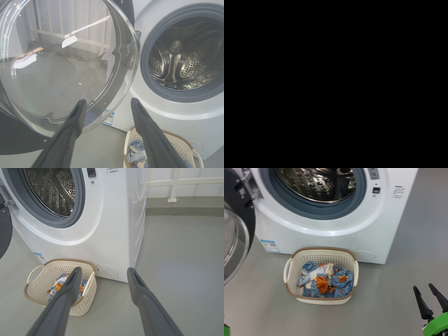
**From the camera, how far is the washing machine door at (2, 238) in centimetres?**
42.0

**In three-dimensional space, how far apart are the spot at (81, 310) and the washing machine door at (2, 238) in centimetres?**
42.5

**Length of the straight line joining the spot at (66, 232) and the spot at (187, 254) in centimetres?**
58.7

